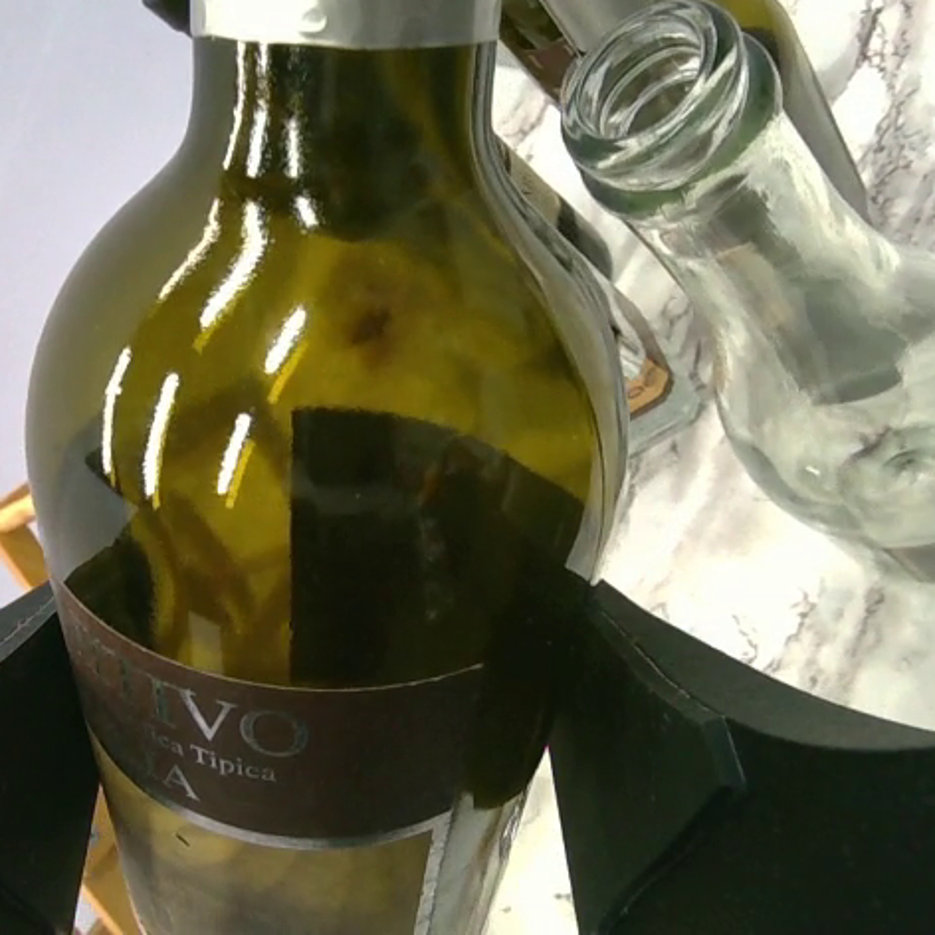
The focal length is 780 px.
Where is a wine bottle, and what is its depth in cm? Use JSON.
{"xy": [317, 428], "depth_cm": 6.9}
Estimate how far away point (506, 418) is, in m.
0.073
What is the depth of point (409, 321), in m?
0.070
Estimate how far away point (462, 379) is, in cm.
7.1
